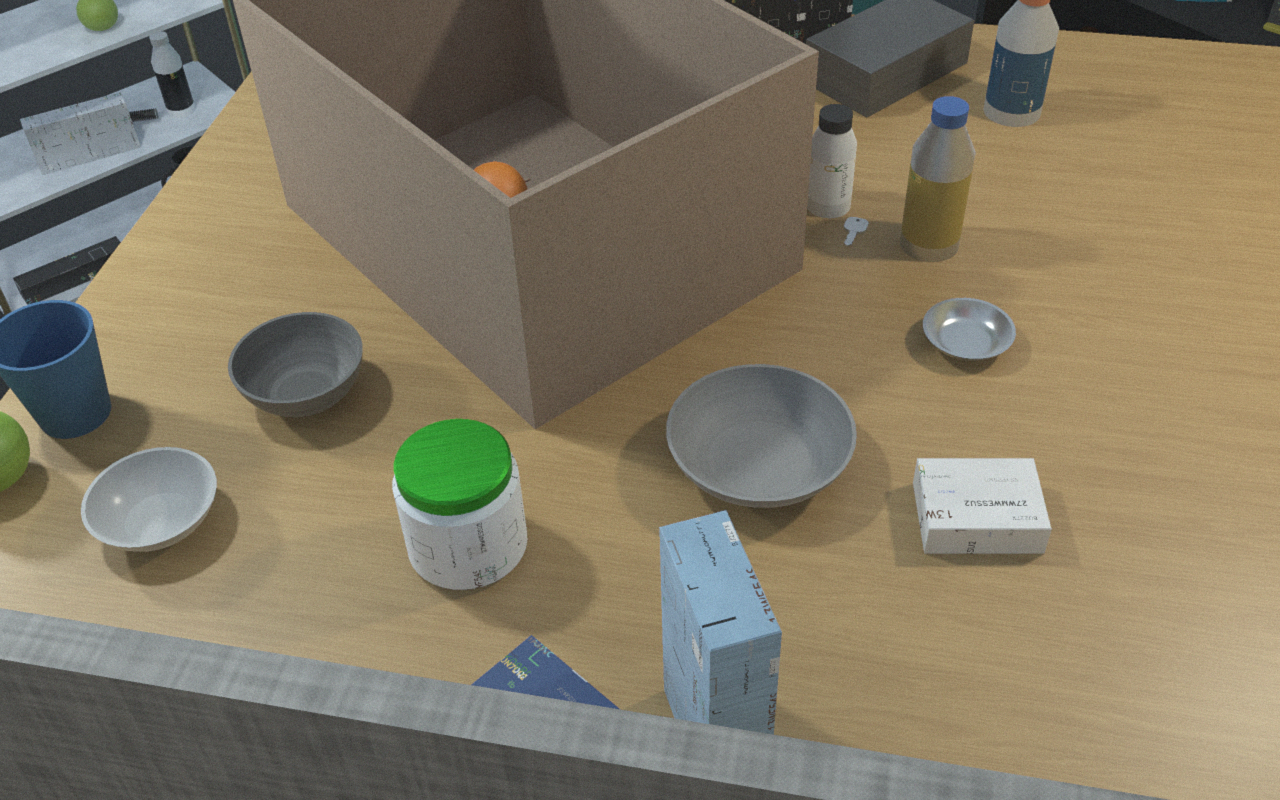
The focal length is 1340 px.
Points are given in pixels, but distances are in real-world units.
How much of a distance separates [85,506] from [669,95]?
24.02 inches

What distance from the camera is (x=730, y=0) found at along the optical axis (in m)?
1.410

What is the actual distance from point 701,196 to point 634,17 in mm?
249

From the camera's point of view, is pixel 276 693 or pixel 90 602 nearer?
pixel 276 693

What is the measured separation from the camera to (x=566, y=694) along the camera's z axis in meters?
0.815

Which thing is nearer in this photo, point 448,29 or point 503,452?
point 503,452

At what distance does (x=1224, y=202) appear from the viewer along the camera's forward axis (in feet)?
4.114

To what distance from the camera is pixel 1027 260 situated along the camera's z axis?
1.202 m

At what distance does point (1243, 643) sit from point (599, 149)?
29.49 inches

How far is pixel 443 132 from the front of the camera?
1.362m

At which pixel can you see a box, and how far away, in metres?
[981,506], 0.963 metres

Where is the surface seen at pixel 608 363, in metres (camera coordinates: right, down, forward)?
(-0.026, -0.030, 1.086)

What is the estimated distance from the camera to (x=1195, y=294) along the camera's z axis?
3.815 feet

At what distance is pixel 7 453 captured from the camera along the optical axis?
1008 mm

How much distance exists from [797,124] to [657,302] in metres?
0.182

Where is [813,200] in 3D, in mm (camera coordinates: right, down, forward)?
(162, -186, 1248)

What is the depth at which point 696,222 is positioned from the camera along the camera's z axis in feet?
3.484

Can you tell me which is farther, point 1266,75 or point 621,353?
point 1266,75
